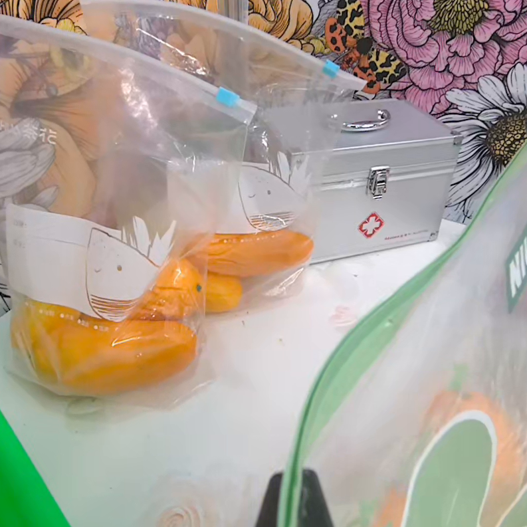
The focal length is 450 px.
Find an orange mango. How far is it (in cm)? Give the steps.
Pixel: (88, 354)
Edges: (12, 341), (188, 366)
Size in the image = sqrt((188 - 12)^2 + (366 - 341)^2) = 178 px
Physical size: about 17.0 cm
Depth = focal length * physical size / size in the image = 450 * 17.0 / 178 = 43.0 cm
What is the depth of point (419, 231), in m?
0.67
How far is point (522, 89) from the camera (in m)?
0.68
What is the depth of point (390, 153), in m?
0.58
